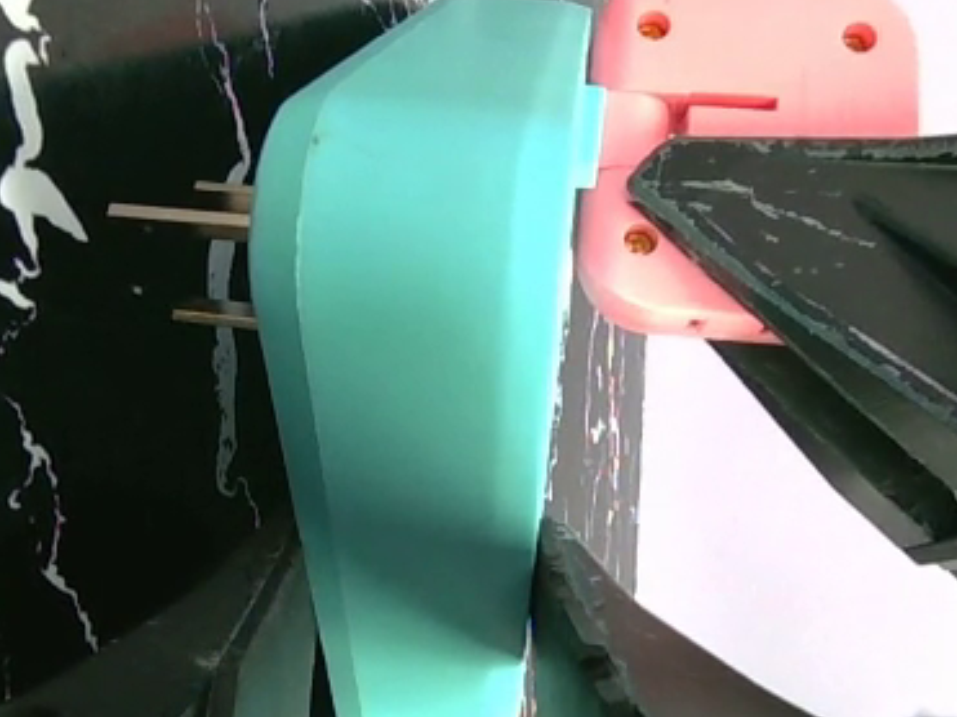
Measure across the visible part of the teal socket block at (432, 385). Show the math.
Physical span ≈ 3.2 cm
Endpoints: (266, 363), (553, 402)
Apparent span = √((553 - 266)² + (402 - 363)²) = 290 px
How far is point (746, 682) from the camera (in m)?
0.087
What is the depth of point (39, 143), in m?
0.109
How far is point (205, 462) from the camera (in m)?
0.143
